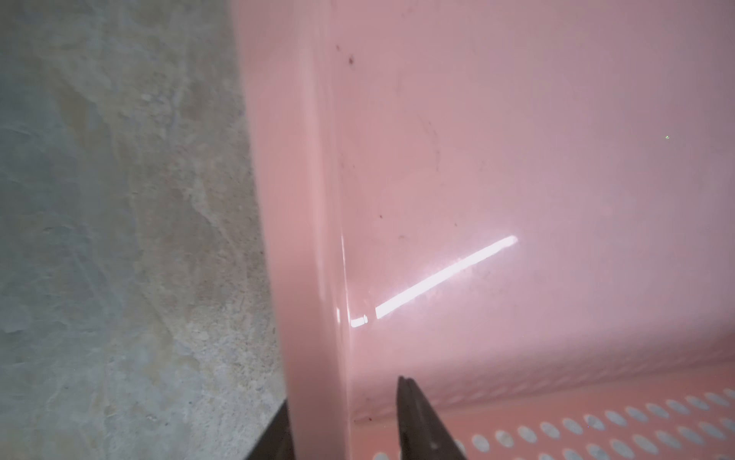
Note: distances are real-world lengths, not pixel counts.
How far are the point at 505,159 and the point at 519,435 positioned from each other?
14.3cm

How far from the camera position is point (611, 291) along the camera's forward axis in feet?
0.500

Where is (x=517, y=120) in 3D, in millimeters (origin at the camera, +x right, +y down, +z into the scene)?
(76, -53, 122)

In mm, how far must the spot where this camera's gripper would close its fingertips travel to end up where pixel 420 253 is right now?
67

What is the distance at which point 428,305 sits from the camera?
0.469 feet

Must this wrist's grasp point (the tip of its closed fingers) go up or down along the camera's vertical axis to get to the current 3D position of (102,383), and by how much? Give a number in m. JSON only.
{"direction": "down", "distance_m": 0.021}

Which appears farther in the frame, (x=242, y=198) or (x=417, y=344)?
(x=417, y=344)

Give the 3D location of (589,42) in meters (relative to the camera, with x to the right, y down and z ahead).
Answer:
(0.106, -0.084, 0.118)

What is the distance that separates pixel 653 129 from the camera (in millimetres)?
131

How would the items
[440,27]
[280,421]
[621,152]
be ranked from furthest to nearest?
[621,152] → [440,27] → [280,421]

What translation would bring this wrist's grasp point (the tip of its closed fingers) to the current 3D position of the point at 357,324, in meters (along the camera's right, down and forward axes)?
(-0.001, -0.006, 0.047)

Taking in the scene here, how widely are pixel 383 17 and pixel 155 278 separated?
0.501 ft

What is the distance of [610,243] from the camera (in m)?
0.144

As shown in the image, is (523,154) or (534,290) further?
(534,290)

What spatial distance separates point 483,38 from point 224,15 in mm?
110

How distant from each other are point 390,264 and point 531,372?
0.115 metres

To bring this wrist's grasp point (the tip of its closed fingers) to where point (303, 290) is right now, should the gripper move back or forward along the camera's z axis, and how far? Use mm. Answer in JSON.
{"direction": "back", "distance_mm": 41}

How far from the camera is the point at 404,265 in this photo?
5.35 inches

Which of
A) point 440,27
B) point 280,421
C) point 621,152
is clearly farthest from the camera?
point 621,152

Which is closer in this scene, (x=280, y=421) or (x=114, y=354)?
(x=280, y=421)

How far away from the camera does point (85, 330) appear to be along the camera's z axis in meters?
0.127

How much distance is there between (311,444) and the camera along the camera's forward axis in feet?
0.209

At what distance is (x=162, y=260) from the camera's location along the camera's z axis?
0.124 metres

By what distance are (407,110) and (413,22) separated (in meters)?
0.032

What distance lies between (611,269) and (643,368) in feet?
0.261

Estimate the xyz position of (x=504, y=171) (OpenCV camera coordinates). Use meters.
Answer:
(0.073, -0.031, 0.128)

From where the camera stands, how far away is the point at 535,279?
0.145 metres
